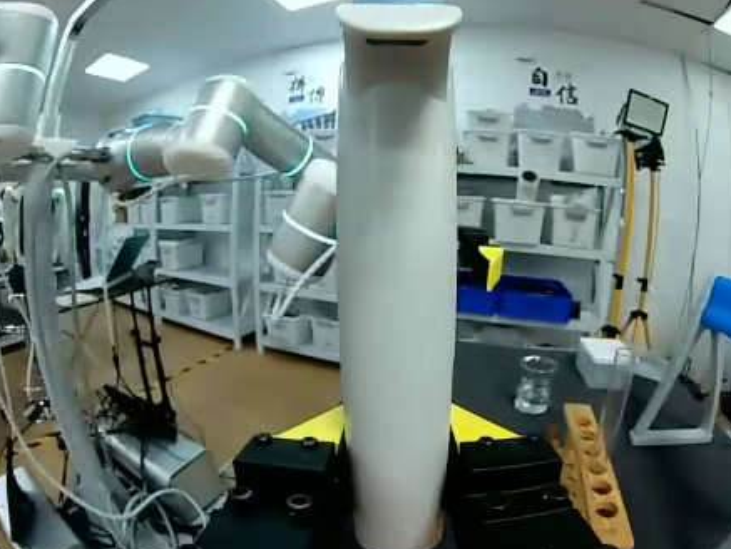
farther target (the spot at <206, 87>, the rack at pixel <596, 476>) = spot at <206, 87>
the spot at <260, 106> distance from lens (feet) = 2.0
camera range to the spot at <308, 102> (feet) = 9.0
